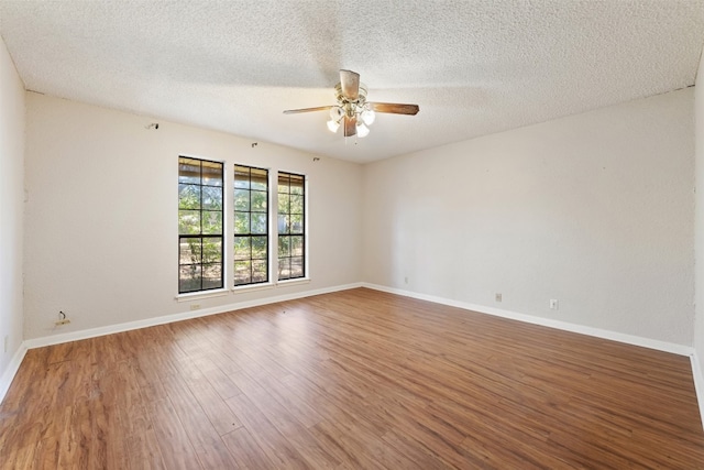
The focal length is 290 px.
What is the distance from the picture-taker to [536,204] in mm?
4027

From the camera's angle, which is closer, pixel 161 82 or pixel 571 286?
pixel 161 82

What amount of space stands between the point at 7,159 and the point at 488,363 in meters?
4.63

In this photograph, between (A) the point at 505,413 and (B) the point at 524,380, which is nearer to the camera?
(A) the point at 505,413

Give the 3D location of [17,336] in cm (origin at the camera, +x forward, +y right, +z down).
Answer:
(285, -328, 99)

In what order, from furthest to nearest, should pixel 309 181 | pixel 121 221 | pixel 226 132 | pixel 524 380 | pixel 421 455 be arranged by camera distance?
pixel 309 181 > pixel 226 132 > pixel 121 221 > pixel 524 380 > pixel 421 455

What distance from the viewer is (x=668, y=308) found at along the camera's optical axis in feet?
10.1

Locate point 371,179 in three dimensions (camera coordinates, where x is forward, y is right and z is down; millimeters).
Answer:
(6418, 425, -1214)

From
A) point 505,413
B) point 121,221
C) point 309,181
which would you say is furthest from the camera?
point 309,181

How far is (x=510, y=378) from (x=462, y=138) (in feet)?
11.6

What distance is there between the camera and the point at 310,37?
2234 millimetres

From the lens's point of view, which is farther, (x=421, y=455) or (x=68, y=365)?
(x=68, y=365)

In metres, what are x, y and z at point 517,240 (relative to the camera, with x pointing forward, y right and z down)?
(4.22, 2.40, 0.08)

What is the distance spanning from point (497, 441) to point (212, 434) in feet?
5.74

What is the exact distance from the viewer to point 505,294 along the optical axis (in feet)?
14.2

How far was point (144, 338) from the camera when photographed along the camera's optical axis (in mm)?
3434

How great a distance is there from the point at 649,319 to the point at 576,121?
2.44 meters

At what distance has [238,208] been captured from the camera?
4824 mm

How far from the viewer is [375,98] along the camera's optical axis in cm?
321

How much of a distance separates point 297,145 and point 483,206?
3.29m

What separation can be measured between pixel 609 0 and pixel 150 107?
4.43 m

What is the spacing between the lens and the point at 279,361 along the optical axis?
2826 millimetres

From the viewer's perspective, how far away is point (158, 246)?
399cm
